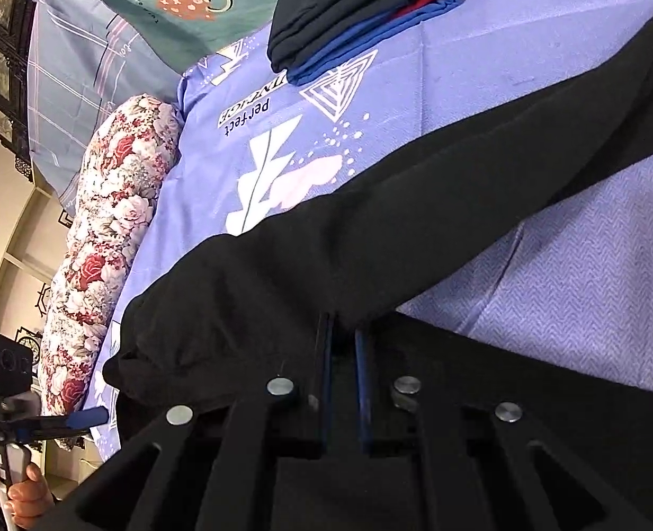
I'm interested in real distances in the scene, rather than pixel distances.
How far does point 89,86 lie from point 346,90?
0.893 m

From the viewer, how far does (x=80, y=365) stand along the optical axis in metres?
0.504

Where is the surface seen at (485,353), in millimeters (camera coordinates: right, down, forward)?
(66, 38, 122)

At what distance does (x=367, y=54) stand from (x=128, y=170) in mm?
563

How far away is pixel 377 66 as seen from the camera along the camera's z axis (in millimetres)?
255

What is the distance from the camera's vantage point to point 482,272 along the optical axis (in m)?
0.141

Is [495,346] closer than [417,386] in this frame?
No

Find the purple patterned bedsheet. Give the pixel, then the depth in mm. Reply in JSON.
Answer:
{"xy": [611, 266], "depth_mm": 97}

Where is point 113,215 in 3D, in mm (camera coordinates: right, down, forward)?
(-448, -95, 570)

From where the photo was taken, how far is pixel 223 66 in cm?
55.0

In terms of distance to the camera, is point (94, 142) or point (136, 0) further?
point (94, 142)

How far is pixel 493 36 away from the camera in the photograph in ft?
0.577

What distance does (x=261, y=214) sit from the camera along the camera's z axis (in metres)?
0.302

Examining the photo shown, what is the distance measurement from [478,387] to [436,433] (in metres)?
0.063

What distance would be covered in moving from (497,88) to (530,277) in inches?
5.06

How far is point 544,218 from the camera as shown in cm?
12.7

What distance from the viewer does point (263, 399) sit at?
83 mm

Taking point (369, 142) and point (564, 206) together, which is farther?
point (369, 142)
